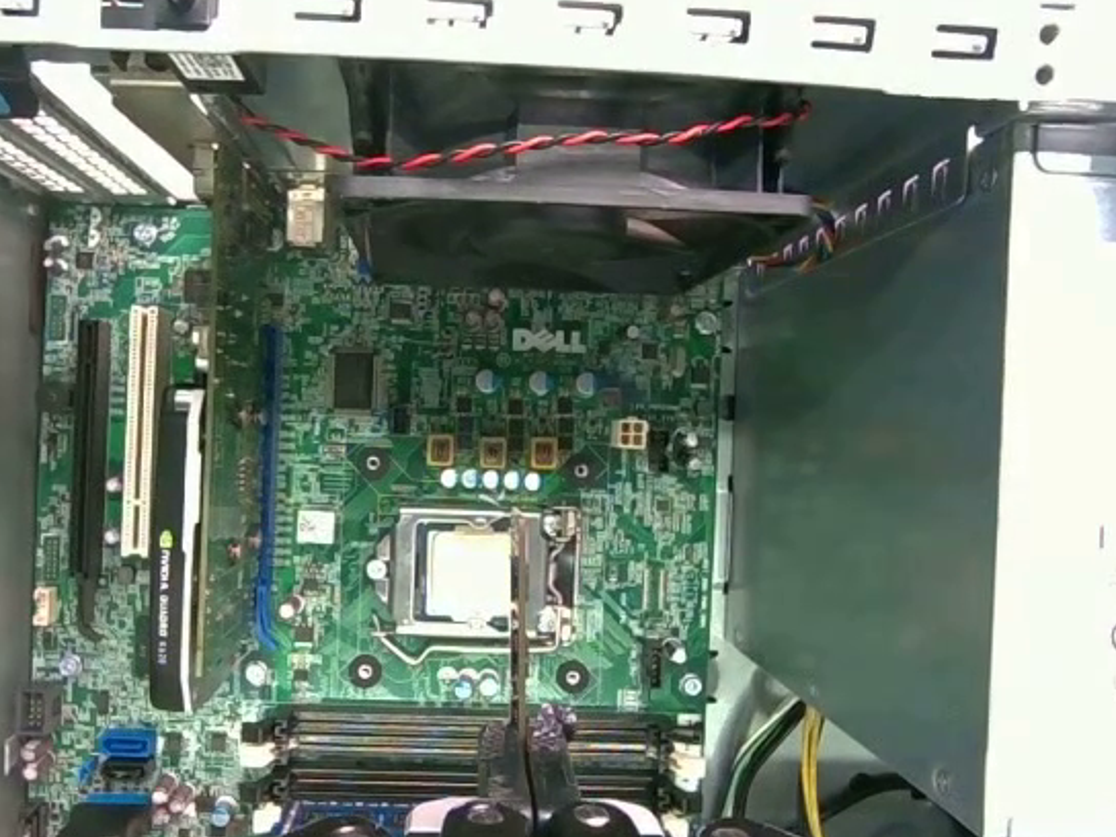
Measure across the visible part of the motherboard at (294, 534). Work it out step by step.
True size ≈ 24.1 cm
Opposite edges: (38, 518), (707, 562)
Size in pixels = sqrt((707 - 38)^2 + (562 - 518)^2) = 670 px
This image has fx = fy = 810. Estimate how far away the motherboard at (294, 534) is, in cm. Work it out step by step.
Distance = focal length * true size / size in pixels = 810 * 24.1 / 670 = 29.1 cm
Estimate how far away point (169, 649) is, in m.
0.219
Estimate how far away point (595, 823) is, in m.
0.109
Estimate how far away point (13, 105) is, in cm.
16.5
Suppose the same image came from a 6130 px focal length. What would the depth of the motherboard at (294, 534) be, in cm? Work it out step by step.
Distance = focal length * true size / size in pixels = 6130 * 24.1 / 670 = 220.5 cm
